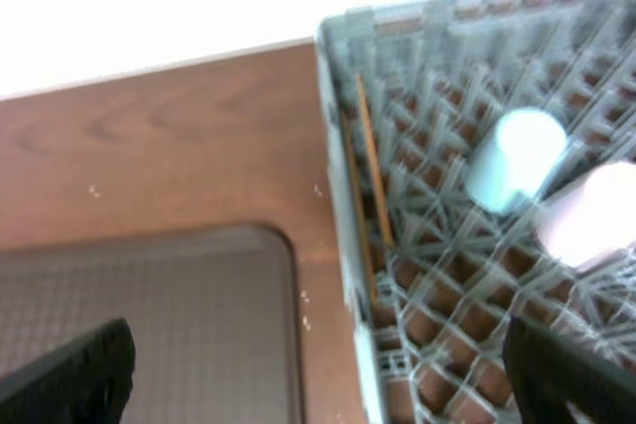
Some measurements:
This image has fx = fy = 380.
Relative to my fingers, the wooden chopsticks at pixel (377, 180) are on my right.
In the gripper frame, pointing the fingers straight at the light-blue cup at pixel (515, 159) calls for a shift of 17.3 centimeters right and 2.4 centimeters down.
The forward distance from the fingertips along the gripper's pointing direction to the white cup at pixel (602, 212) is 19.7 centimeters.
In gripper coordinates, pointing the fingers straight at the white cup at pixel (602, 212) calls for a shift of 22.6 centimeters right and 5.3 centimeters down.
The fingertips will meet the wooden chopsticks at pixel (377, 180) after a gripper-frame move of 7.3 centimeters right, 7.6 centimeters down and 32.9 centimeters forward.
